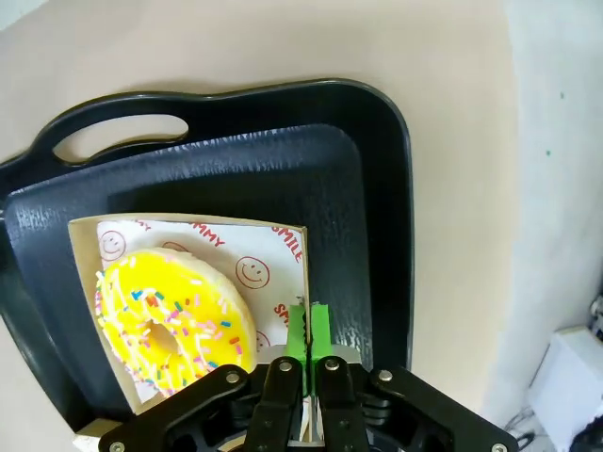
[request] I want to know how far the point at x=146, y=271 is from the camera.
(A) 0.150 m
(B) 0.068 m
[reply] A
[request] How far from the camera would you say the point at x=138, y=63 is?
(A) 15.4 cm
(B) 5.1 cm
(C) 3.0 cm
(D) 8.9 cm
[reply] A
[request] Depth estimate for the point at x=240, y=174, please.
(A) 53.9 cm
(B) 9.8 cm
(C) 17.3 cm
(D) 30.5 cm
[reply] C
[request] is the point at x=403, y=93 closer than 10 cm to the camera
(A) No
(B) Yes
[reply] A
